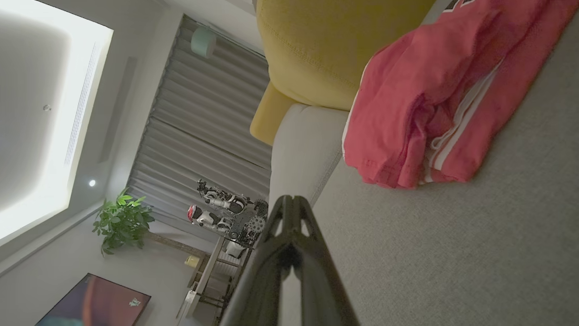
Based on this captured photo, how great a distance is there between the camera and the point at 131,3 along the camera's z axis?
2.946 meters

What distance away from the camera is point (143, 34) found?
3.376 metres

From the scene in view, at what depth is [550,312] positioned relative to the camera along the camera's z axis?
0.122 metres

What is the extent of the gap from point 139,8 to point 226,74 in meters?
1.215

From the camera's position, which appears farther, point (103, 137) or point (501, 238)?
point (103, 137)

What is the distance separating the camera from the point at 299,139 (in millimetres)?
1167

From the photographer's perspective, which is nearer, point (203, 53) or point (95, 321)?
point (95, 321)

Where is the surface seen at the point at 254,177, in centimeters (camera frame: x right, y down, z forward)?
(-54.8, 22.8, 408.5)

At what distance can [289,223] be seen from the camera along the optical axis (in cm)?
8.8

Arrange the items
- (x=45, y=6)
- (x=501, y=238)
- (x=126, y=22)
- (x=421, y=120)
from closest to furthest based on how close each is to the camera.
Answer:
(x=501, y=238) → (x=421, y=120) → (x=45, y=6) → (x=126, y=22)

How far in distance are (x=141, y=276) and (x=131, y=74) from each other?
8.492 ft

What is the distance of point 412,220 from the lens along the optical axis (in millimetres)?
230

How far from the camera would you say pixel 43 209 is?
2820 mm

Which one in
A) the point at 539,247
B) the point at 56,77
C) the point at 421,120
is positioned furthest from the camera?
the point at 56,77

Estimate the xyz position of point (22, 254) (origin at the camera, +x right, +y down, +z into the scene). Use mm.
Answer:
(-2804, 955, 2547)

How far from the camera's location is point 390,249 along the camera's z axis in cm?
23.9

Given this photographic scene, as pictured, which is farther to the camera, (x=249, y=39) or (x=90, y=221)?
(x=90, y=221)

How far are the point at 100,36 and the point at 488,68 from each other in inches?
137.16

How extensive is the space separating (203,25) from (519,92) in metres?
3.955

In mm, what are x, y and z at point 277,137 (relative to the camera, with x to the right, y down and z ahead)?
(-114, -232, 2443)

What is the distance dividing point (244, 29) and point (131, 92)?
2174 millimetres

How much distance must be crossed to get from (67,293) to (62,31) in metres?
2.470

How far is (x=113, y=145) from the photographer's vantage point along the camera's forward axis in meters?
3.734
